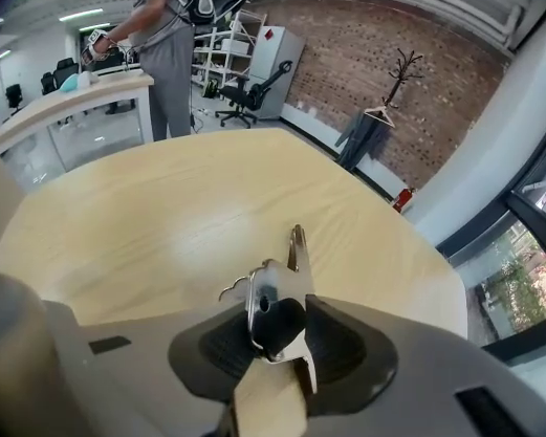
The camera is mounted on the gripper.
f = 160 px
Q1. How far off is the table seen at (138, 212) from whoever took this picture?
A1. Around 5.6 inches.

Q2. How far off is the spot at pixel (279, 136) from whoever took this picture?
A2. Around 14.6 inches.

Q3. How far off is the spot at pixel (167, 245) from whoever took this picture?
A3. Around 5.2 inches.

